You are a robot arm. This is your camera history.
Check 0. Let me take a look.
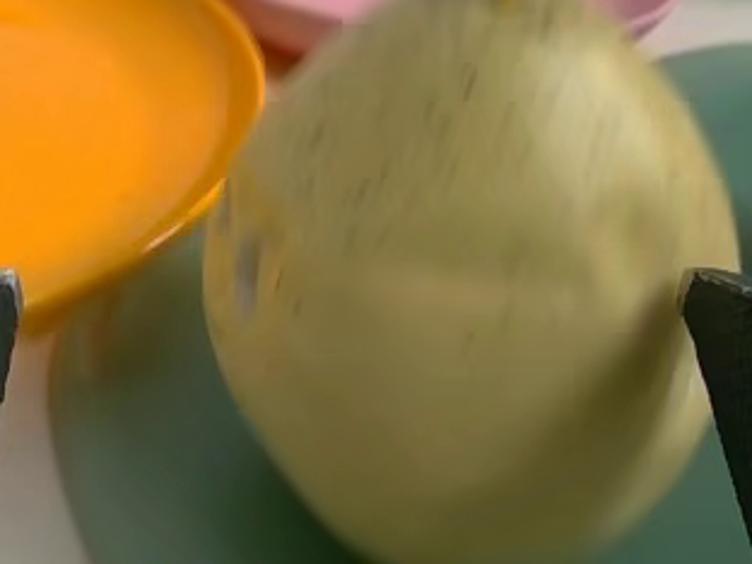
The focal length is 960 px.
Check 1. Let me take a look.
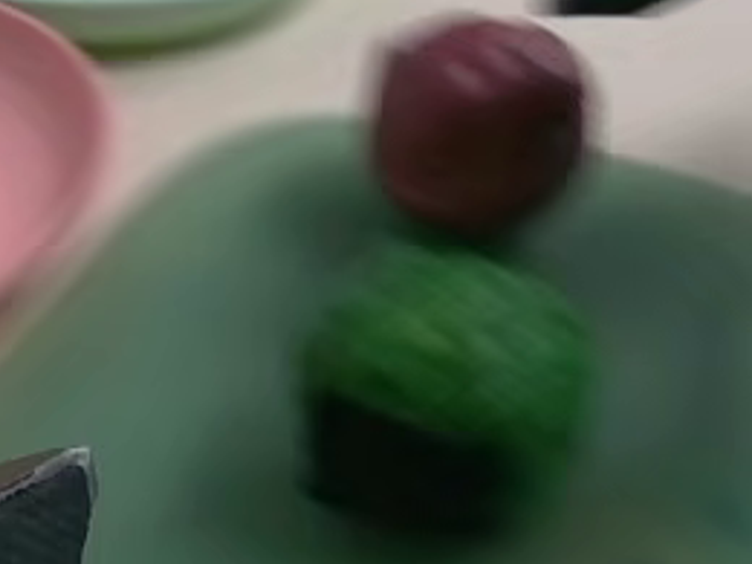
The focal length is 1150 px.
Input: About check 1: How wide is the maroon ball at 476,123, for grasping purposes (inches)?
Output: about 2.1 inches
